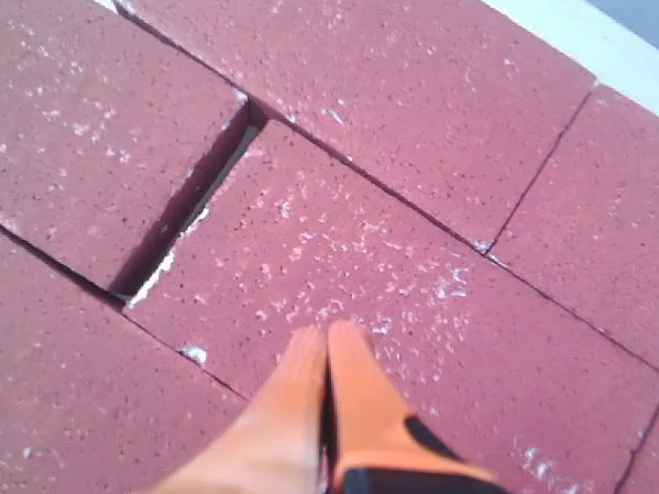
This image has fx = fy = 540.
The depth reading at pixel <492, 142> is 0.275 m.
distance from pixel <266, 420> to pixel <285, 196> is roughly 0.193 m
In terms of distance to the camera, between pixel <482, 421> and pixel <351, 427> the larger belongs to pixel <482, 421>.
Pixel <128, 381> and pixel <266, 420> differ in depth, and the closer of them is pixel <266, 420>.
